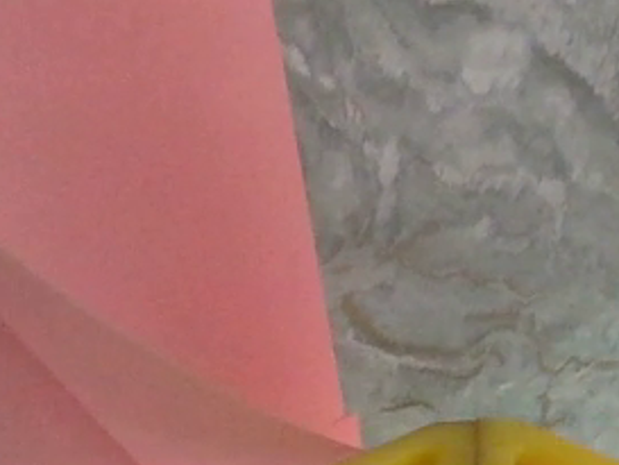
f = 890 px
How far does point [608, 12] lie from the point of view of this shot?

214 millimeters

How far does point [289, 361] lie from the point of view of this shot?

167 millimeters

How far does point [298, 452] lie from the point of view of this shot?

173 millimeters

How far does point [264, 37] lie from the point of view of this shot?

146 millimeters

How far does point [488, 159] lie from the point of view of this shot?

194 millimeters

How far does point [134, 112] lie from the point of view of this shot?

132 millimeters

